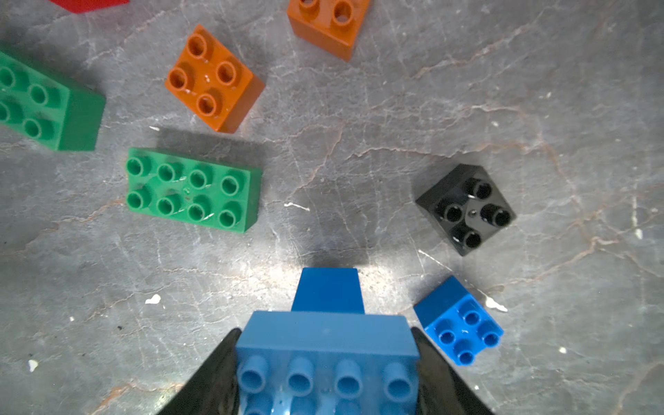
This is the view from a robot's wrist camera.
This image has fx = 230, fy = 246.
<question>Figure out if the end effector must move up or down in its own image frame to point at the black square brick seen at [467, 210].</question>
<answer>up</answer>
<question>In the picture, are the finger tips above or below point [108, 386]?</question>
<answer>above</answer>
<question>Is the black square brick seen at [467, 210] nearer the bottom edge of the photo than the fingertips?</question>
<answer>no</answer>
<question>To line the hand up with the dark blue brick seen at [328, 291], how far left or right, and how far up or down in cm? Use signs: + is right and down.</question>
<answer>0.1, -0.2</answer>
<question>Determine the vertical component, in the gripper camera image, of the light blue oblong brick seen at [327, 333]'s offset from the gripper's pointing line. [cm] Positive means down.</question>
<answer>-1.3</answer>
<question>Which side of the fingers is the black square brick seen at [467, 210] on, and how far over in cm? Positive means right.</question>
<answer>7.0</answer>
